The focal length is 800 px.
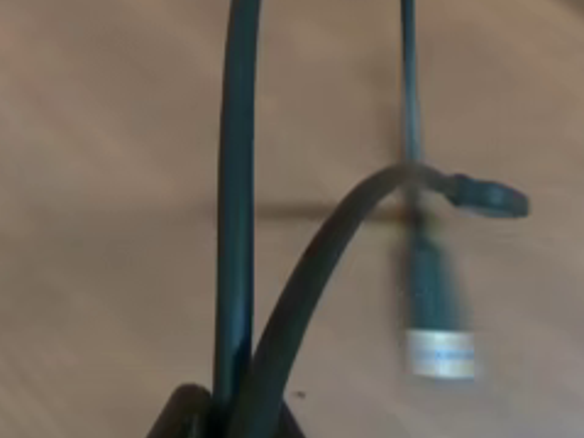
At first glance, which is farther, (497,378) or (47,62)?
(47,62)

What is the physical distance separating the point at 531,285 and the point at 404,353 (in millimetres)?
46

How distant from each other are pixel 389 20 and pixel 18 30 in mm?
132

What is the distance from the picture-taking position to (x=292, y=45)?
27.7 centimetres

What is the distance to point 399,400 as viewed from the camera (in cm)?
23.1

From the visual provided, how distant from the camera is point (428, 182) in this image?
0.255 m

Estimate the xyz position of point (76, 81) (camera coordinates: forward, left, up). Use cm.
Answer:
(26.3, 7.3, 4.6)

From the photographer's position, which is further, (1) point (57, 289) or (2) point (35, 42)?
(2) point (35, 42)

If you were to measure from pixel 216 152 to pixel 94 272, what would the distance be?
0.055 meters

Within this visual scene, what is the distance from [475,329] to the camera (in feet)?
0.792

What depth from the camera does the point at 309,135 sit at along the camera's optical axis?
26.3cm

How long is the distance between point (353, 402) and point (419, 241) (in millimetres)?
54

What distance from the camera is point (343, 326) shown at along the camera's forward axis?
9.36 inches

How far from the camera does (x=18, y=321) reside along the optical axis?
0.229 m

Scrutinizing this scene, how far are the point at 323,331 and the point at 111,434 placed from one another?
0.217 feet

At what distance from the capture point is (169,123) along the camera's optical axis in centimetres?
26.0

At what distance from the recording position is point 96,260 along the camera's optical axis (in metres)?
0.238

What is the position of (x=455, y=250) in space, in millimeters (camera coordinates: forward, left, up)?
(250, -50, -9)

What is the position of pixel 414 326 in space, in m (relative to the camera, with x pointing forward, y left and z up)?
(0.240, -0.035, -0.031)

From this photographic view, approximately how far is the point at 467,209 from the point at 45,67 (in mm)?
148

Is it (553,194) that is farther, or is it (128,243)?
(553,194)
